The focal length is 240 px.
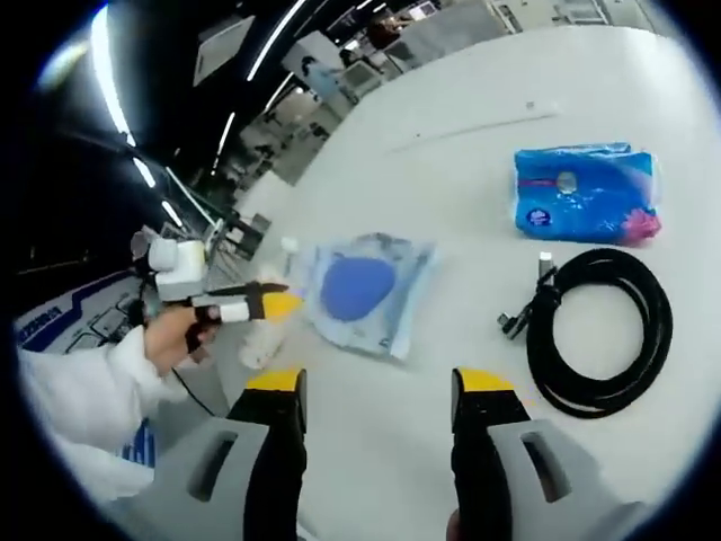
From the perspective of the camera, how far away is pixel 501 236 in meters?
0.180

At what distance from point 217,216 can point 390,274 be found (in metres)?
0.671

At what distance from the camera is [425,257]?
19.7 centimetres

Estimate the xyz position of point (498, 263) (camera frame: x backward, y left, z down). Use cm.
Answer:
(-17.1, -9.9, 0.0)

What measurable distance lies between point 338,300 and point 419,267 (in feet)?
0.370

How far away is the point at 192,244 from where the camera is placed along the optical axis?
22.2 cm

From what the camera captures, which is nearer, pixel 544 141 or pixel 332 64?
pixel 544 141

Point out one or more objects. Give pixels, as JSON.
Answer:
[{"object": "blue packet", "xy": [586, 192]}, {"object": "black coiled cable", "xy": [603, 327]}]

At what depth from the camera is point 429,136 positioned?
0.336m

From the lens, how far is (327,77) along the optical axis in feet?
8.617

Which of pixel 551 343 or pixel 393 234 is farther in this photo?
pixel 393 234

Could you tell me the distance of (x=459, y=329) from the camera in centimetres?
16.7

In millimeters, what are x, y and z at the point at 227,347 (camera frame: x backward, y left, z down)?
(-493, 372, 213)

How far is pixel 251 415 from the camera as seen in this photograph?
63 mm

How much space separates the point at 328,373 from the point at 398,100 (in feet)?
2.210

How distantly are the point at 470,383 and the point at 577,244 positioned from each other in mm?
138

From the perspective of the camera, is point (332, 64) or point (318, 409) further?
point (332, 64)

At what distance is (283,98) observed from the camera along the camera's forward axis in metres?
3.739
